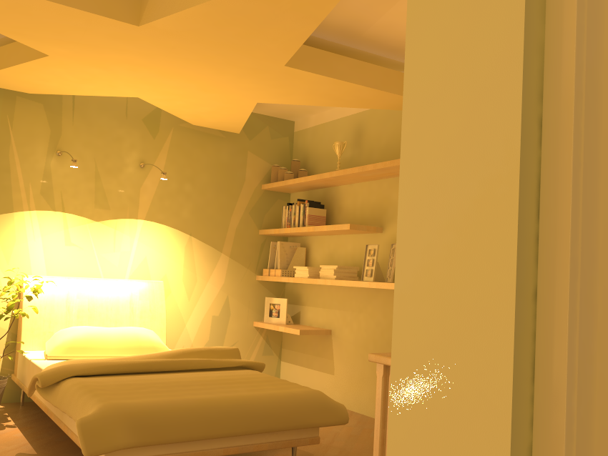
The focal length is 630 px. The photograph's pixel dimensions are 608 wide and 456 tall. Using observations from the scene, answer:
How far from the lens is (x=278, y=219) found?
569 cm

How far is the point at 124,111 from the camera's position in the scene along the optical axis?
498cm

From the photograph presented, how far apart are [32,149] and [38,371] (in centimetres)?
170

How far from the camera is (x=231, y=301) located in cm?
541

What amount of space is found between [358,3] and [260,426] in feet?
7.04

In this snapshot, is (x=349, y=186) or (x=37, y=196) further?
(x=349, y=186)

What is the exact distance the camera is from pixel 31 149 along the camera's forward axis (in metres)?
4.61

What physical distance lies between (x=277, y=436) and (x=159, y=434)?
60cm

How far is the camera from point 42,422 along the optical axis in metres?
3.95

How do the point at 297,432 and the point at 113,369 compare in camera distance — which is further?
the point at 113,369

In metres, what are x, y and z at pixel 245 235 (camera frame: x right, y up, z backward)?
(-0.50, -0.07, -5.51)

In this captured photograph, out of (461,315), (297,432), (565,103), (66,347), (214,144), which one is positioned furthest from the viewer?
(214,144)

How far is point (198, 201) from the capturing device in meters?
5.28

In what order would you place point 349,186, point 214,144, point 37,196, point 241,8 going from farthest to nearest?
point 214,144, point 349,186, point 37,196, point 241,8

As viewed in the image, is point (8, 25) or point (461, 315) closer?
point (461, 315)

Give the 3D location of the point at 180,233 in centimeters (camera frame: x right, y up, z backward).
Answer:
(-100, -4, -519)

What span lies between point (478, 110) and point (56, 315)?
3.93 metres

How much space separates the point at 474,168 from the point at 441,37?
1.06ft

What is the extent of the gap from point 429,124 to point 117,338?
3.34 m

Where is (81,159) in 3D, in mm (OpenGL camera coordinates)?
(-1656, 514, -4794)

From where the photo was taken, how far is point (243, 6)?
281 cm

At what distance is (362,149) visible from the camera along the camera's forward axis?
4.92 metres

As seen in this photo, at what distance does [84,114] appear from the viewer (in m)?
4.82
